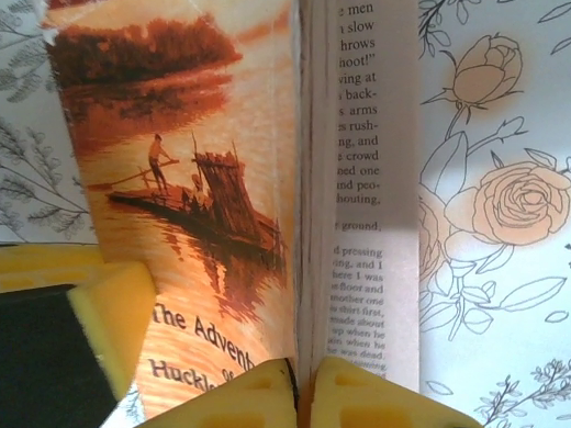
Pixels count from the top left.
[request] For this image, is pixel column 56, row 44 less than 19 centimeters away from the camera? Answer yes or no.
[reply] Yes.
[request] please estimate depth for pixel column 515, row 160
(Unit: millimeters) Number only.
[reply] 121
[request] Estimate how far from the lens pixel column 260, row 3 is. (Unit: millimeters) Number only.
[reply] 105
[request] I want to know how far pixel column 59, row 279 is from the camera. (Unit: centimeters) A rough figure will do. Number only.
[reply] 12
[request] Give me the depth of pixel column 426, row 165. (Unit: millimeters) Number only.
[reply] 128
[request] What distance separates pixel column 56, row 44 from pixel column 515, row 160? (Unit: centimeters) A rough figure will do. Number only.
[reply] 14
